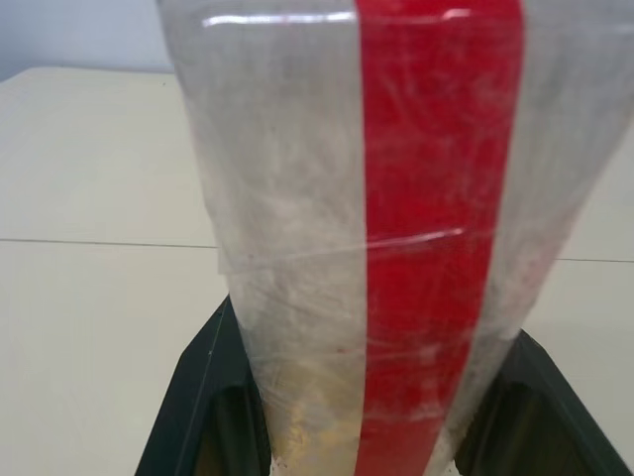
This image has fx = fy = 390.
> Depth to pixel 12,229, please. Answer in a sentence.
Pixel 12,229 appears at a camera distance of 22.9 cm.
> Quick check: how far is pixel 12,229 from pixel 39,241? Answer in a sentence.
Pixel 12,229 and pixel 39,241 sit about 2.3 cm from each other.
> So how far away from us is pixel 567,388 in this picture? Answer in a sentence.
In this image, the depth of pixel 567,388 is roughly 6.4 cm.
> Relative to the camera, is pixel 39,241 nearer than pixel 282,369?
no
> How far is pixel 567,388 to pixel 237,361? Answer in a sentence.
The distance separating pixel 567,388 and pixel 237,361 is roughly 5.4 cm.
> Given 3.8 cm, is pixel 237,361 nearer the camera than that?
no
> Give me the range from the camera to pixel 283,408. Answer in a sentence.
From the lens, pixel 283,408 is about 6.2 cm away.
